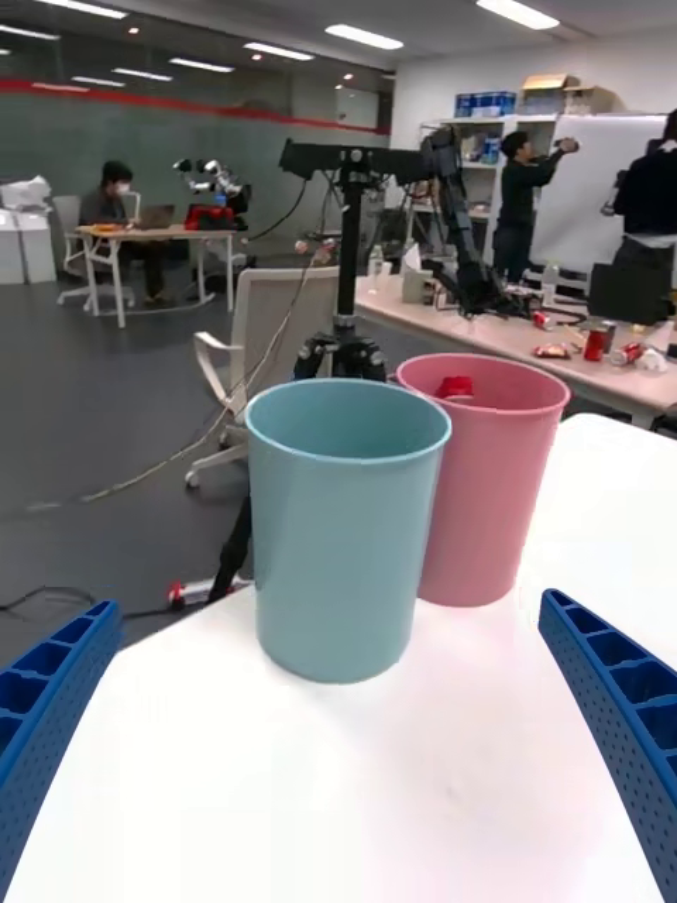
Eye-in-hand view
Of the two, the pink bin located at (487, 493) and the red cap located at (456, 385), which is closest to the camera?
The pink bin
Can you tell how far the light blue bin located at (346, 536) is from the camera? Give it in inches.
15.8 in
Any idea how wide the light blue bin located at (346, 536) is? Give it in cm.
14.6 cm
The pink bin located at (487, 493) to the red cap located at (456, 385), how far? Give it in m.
0.141 m
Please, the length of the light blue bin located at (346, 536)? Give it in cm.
26.9 cm
